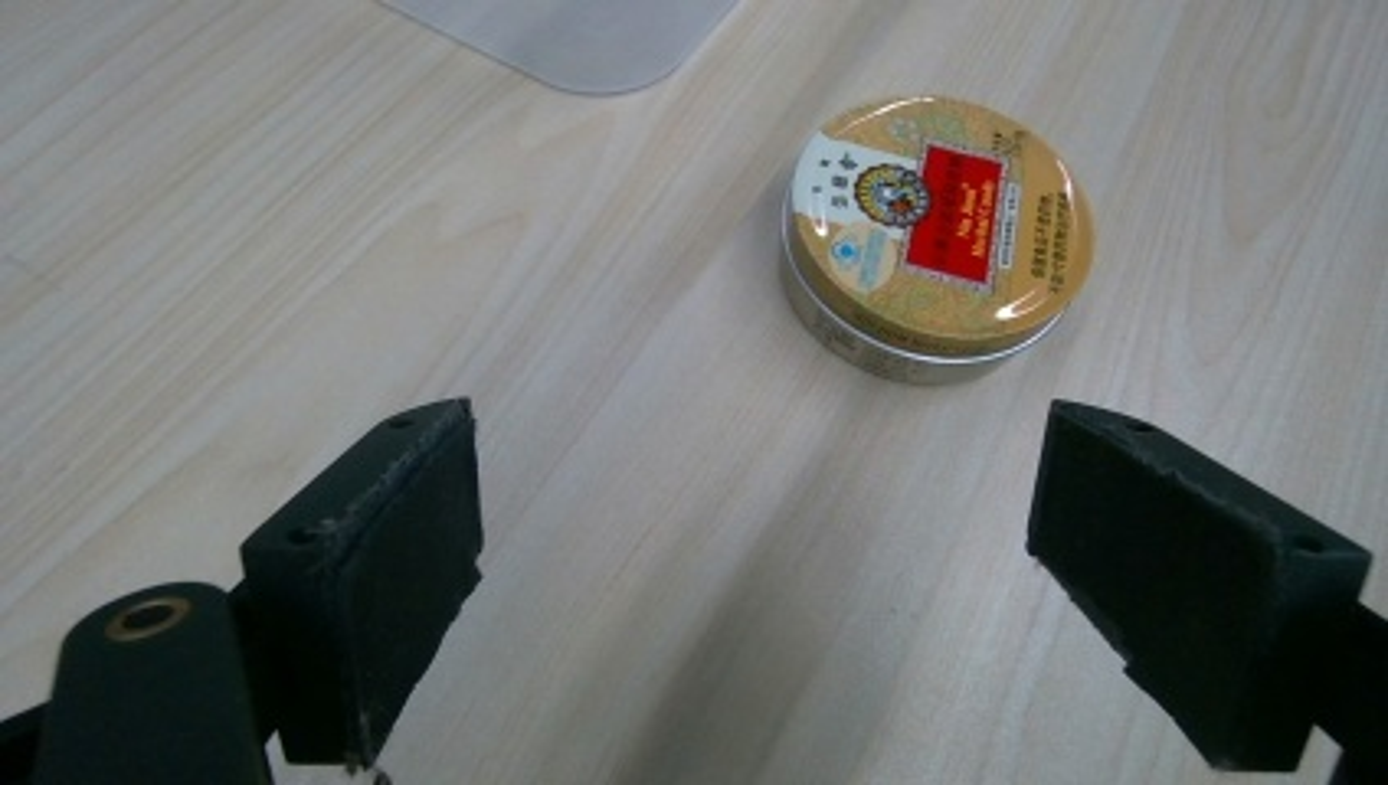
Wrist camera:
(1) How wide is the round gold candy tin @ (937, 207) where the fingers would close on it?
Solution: Roughly 7.0 centimeters.
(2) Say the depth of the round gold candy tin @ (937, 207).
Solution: Roughly 16.3 centimeters.
